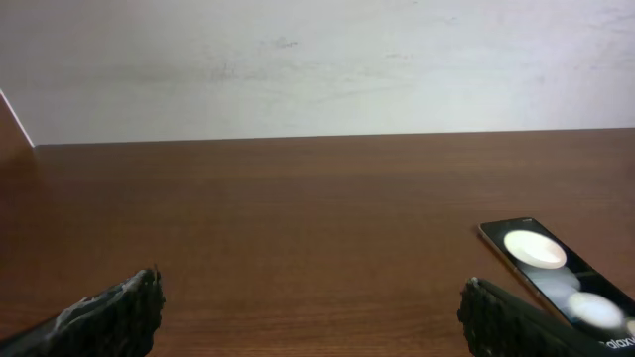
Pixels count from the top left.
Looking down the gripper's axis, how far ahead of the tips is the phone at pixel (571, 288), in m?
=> 0.147 m
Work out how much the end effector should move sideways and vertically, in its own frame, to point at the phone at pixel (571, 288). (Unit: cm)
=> 23.1 cm to the right, 14.5 cm down
